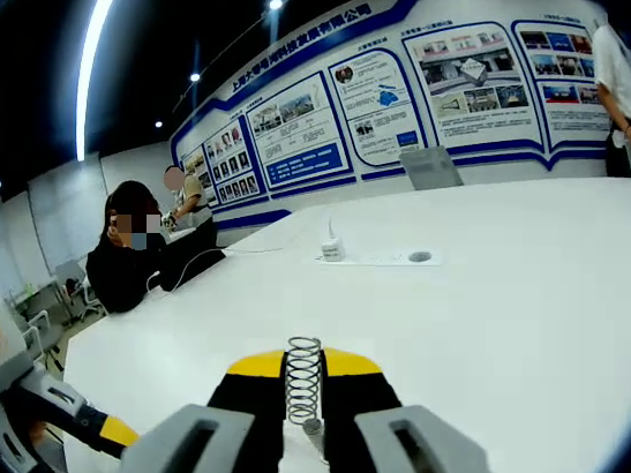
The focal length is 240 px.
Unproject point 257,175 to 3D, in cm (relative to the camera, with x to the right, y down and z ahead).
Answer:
(-73.7, -78.0, 299.2)

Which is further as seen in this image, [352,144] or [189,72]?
[189,72]

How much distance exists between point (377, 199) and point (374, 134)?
131.8cm

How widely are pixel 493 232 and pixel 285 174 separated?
2.56m

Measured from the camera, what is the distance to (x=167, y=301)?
0.49m

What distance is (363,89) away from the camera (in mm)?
1843

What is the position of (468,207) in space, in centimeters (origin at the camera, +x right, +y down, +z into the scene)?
(41.6, -7.9, 56.0)

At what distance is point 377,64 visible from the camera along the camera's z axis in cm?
166.5

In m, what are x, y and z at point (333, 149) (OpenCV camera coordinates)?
(0.187, -0.858, 2.284)

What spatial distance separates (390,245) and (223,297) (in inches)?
13.87

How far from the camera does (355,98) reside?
6.323 ft

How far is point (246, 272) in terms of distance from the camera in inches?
21.81

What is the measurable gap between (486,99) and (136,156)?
531.1 centimetres

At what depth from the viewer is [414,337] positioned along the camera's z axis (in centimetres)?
22.5

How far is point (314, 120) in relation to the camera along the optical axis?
88.44 inches

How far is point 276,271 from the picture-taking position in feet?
1.67

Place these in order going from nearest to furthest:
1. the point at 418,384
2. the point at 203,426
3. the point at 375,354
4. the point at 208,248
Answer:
1. the point at 203,426
2. the point at 418,384
3. the point at 375,354
4. the point at 208,248

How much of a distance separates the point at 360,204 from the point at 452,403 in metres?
0.83

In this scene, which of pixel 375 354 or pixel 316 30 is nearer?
pixel 375 354

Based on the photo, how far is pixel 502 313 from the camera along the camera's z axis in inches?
7.85

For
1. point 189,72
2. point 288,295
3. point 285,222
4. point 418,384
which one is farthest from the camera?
point 189,72

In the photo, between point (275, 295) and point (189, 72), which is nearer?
point (275, 295)

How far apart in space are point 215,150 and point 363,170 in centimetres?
233.7
